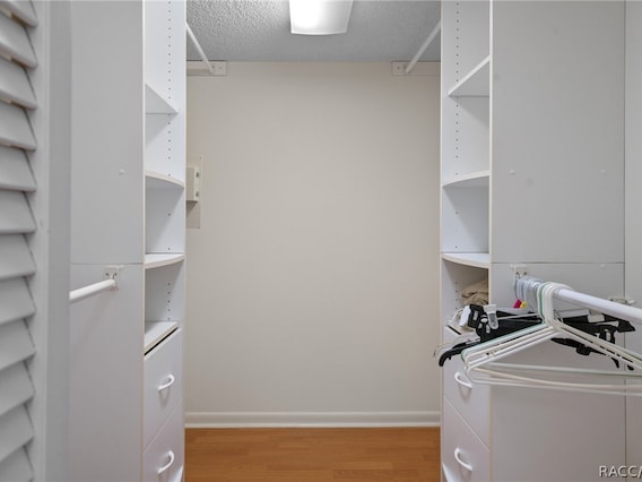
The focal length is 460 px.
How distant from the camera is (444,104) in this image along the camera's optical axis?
1.93 metres

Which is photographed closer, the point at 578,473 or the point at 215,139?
the point at 578,473

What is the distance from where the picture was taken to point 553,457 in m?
1.42

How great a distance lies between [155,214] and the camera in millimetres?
1955

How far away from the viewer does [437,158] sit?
2.93 meters

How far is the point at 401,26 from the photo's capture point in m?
2.42

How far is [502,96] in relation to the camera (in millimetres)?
1449

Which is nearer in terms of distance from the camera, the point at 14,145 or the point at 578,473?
the point at 14,145

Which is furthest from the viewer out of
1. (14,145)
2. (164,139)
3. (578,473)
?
(164,139)

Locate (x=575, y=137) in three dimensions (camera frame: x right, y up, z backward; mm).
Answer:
(825, 335, -1464)

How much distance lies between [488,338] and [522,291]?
19 cm

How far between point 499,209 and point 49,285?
4.28ft

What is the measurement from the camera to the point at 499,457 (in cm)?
141

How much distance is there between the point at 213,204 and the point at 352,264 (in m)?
0.96

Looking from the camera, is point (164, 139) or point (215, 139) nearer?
point (164, 139)

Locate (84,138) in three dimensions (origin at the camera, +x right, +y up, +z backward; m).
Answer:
(-0.76, 0.33, -1.48)

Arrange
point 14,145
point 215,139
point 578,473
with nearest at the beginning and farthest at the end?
1. point 14,145
2. point 578,473
3. point 215,139

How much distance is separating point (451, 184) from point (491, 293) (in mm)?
580

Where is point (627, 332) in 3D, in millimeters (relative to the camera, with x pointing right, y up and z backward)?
(910, -270, -1339)

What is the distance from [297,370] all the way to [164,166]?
1583 mm

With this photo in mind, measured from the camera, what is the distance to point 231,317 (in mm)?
2898

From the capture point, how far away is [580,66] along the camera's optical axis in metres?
1.46

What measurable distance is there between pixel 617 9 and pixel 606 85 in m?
0.25
